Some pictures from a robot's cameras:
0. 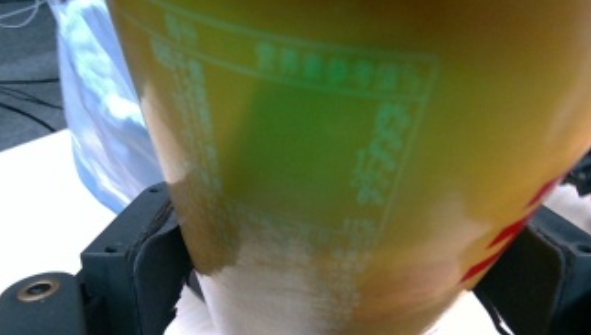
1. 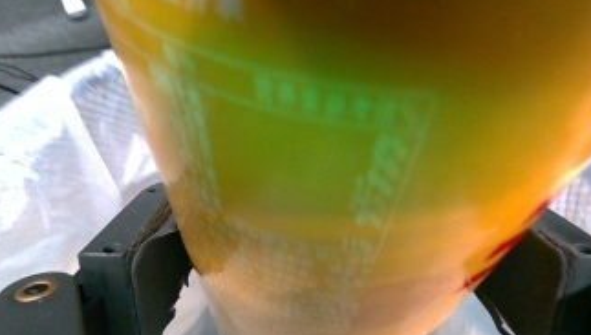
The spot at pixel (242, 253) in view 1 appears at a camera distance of 61 millimeters.
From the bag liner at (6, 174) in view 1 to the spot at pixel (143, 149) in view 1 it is 48 millimeters.
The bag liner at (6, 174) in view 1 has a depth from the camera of 125 millimeters.
